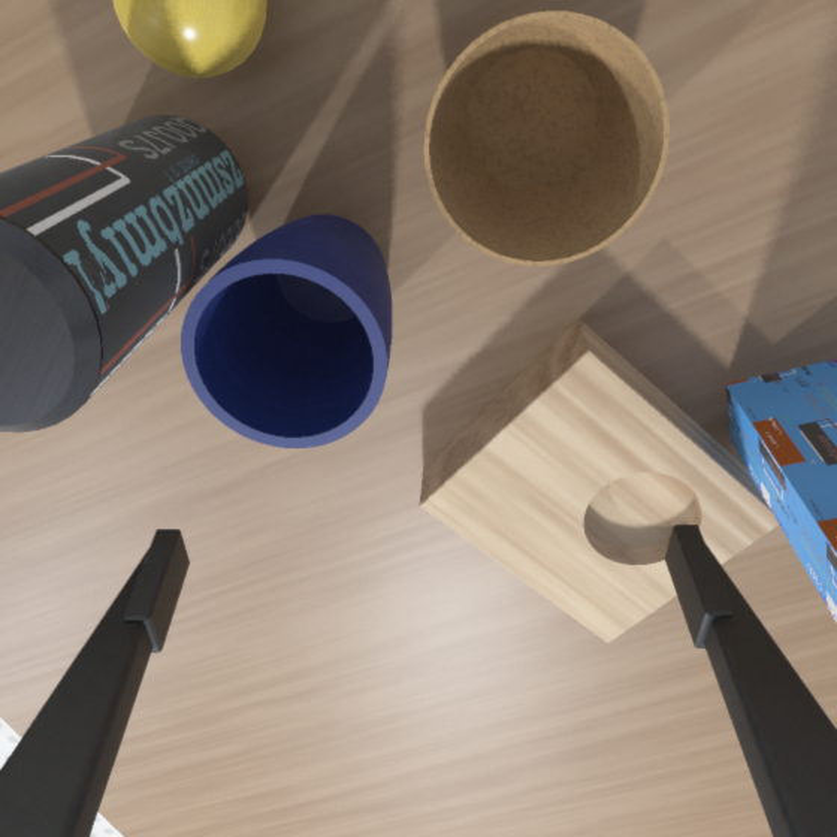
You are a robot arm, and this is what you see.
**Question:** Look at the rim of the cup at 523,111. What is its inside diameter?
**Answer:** 6 centimetres

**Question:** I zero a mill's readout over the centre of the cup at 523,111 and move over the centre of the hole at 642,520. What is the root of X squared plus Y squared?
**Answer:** 16 centimetres

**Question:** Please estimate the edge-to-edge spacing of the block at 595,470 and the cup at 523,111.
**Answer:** 4 centimetres

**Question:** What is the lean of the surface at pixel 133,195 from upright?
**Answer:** 0 degrees

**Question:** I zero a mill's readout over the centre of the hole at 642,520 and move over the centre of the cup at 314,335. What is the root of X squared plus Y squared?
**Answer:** 16 centimetres

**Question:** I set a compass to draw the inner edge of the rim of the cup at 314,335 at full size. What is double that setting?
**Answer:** 5 centimetres

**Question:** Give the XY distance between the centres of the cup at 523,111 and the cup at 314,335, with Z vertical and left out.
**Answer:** 9 centimetres

